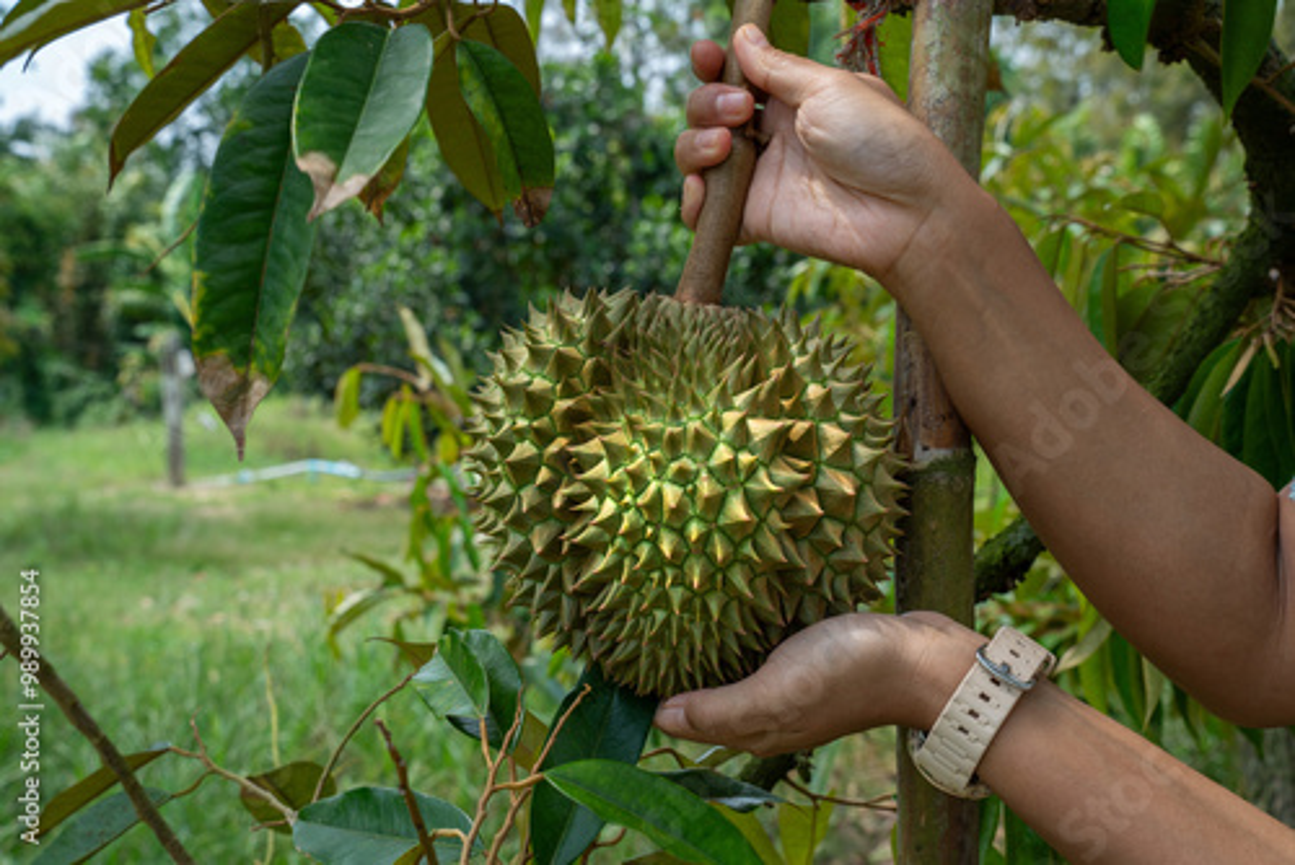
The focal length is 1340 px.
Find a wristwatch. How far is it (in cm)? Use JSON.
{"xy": [977, 713], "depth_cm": 56.6}
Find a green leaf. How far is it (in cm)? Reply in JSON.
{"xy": [252, 252], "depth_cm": 49.4}
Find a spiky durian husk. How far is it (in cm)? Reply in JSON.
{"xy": [682, 483], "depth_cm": 58.4}
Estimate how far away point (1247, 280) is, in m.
0.78
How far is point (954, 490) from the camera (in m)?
0.58
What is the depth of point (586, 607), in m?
0.62
